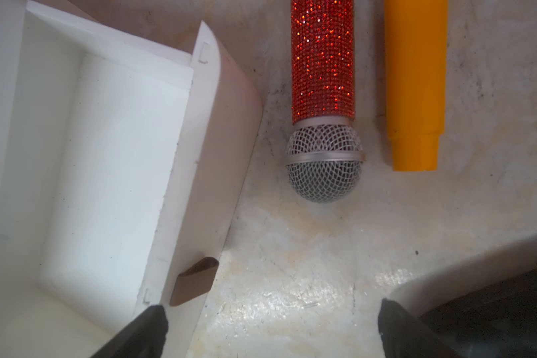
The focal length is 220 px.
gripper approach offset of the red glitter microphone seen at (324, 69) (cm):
8.8
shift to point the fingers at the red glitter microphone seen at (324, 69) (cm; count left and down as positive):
-3.1, -9.1
